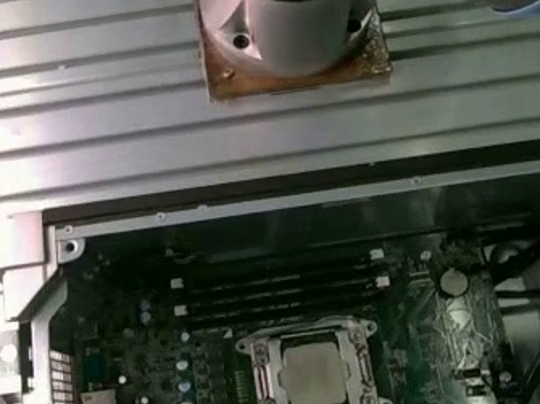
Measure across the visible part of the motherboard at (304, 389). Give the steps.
Physical size: about 30.4 cm
Endpoints: (78, 399), (513, 381)
Size in the image = sqrt((513 - 78)^2 + (399 - 381)^2) = 435 px
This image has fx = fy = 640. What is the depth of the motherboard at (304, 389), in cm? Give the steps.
Distance = focal length * physical size / size in the image = 640 * 30.4 / 435 = 44.7 cm
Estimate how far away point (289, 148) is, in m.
0.537
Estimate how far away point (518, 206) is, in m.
0.435
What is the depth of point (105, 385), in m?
0.461
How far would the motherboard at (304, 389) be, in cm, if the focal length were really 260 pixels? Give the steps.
Distance = focal length * physical size / size in the image = 260 * 30.4 / 435 = 18.2 cm
